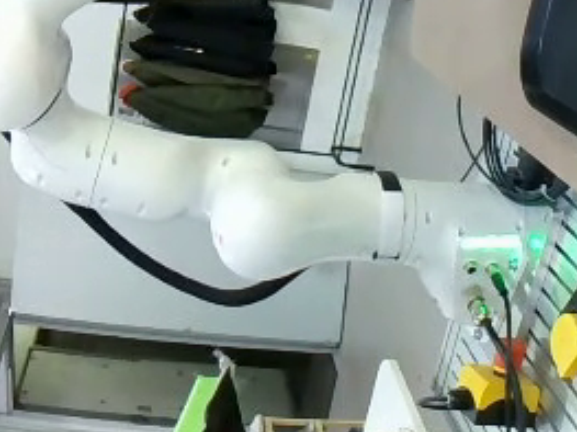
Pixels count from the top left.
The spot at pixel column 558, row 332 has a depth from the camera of 0.82 meters.
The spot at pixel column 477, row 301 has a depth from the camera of 0.96 meters.
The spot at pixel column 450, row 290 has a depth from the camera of 0.99 meters.
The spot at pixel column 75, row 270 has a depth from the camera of 4.72 meters.
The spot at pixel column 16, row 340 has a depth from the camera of 5.21 meters.
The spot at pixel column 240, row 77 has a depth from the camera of 4.12 meters.
